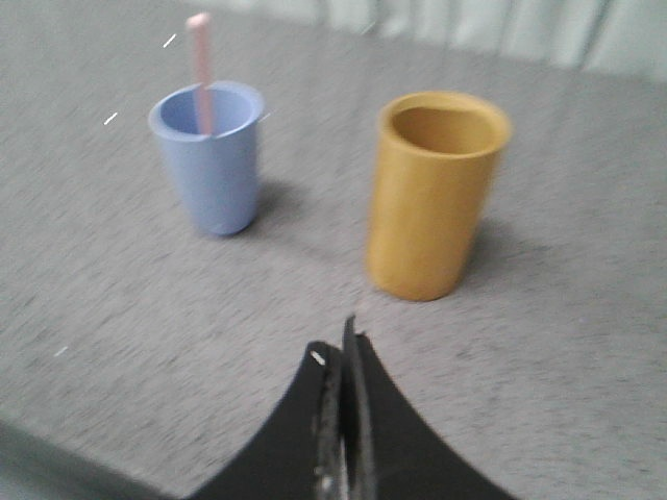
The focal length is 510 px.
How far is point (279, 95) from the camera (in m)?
0.620
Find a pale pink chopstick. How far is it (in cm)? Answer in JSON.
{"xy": [198, 23], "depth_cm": 27.8}
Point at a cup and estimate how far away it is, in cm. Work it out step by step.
Pixel: (443, 140)
Opposite edges: (386, 292), (456, 93)
Size in pixels = √((456 - 386)² + (292 - 93)²) = 211 px
Actual size ≈ 15.1 cm
Distance from the camera = focal length × actual size / size in pixels = 510 × 15.1 / 211 = 36.5 cm
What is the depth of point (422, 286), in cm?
37.8
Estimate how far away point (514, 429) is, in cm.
31.7
